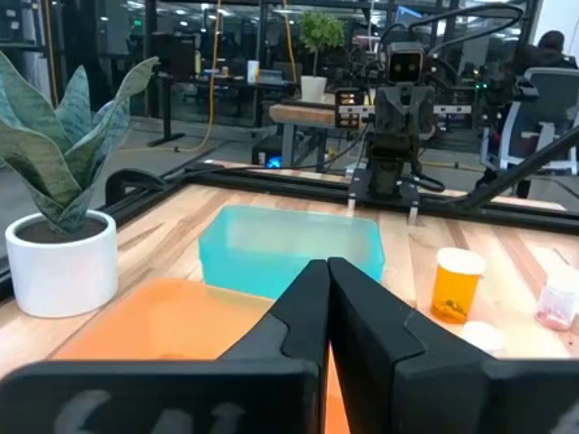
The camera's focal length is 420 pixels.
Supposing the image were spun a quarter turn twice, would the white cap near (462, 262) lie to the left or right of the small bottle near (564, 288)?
right
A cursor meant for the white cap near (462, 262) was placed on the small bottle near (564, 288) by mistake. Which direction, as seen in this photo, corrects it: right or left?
left
